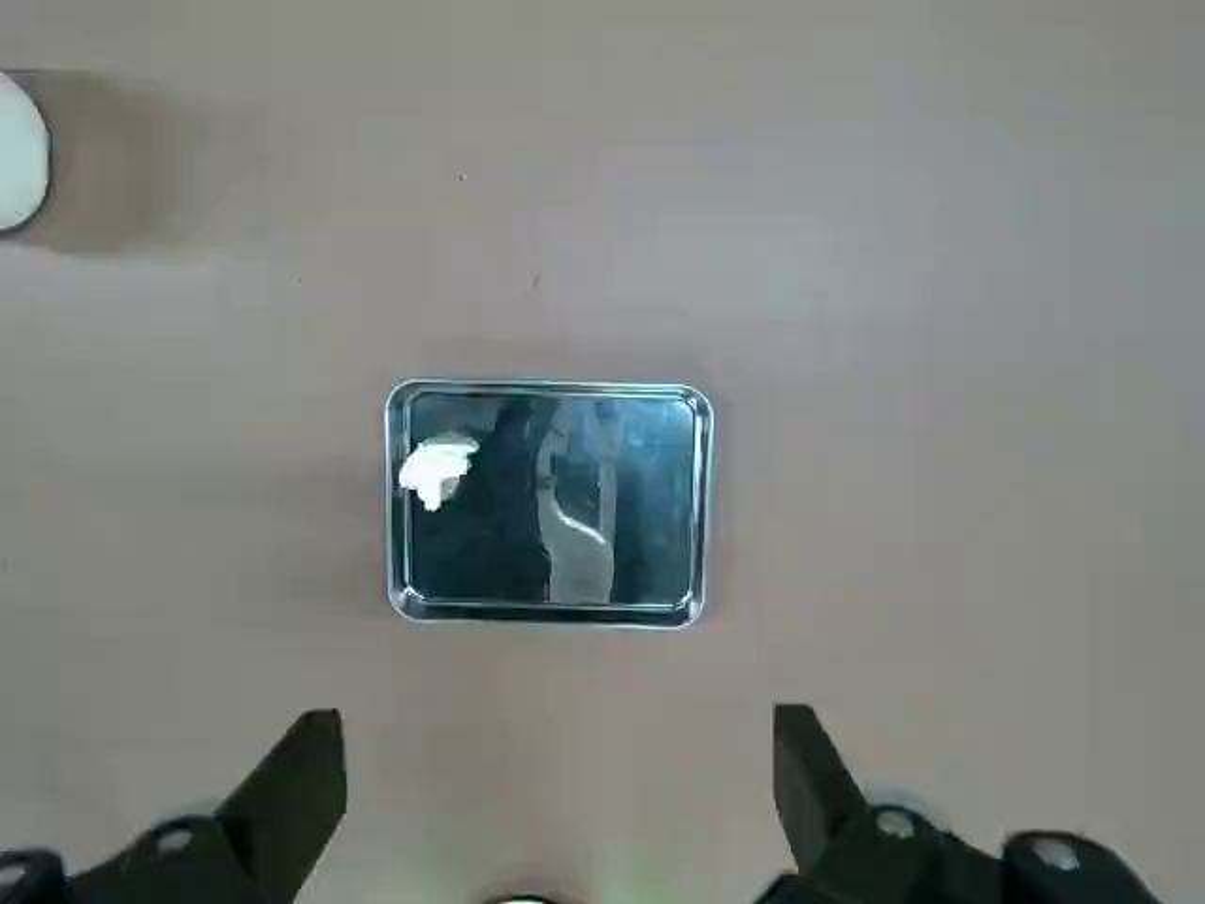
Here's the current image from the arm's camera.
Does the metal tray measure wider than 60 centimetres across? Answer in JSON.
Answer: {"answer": false}
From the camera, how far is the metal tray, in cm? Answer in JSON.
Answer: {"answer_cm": 61.2}
